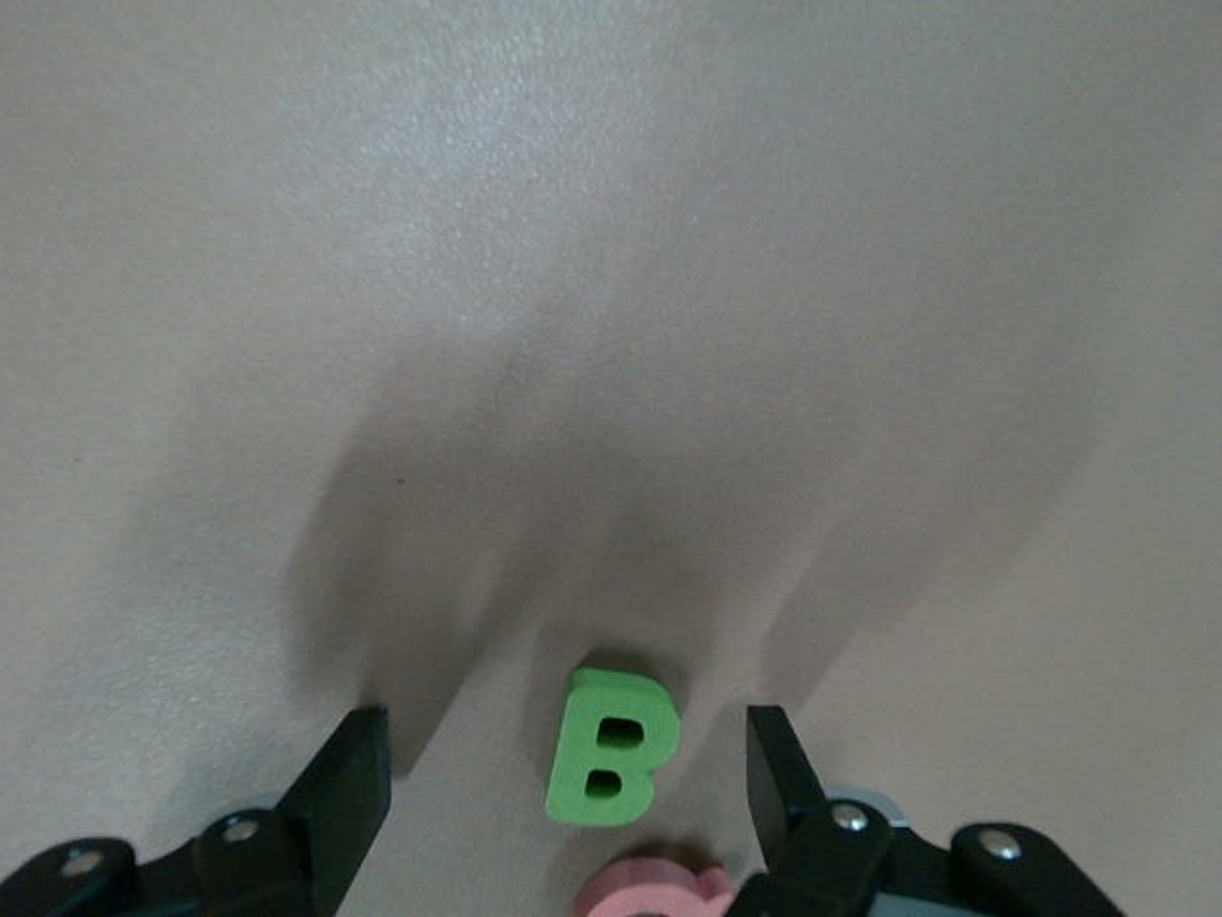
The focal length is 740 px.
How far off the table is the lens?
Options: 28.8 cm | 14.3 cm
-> 14.3 cm
